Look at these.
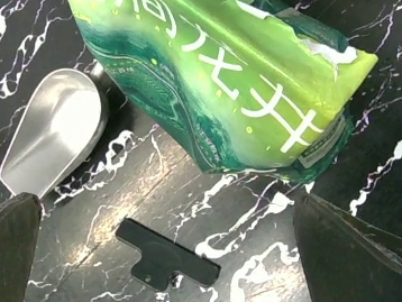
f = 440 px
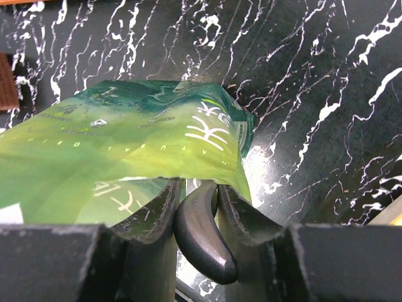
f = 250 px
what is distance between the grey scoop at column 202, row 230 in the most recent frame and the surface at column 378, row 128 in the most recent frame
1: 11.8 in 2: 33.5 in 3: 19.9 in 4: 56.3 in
1
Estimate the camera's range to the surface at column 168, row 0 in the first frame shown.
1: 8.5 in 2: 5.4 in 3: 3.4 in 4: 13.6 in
1
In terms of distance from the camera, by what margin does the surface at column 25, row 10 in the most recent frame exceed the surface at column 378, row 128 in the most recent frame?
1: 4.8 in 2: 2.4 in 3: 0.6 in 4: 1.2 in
1
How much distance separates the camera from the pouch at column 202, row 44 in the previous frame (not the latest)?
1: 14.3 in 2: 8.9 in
2
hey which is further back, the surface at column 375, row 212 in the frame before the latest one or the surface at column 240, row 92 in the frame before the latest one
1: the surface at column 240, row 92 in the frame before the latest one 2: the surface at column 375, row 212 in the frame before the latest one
2
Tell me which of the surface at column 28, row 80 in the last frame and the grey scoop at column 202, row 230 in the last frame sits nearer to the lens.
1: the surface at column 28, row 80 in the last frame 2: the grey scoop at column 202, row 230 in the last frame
2
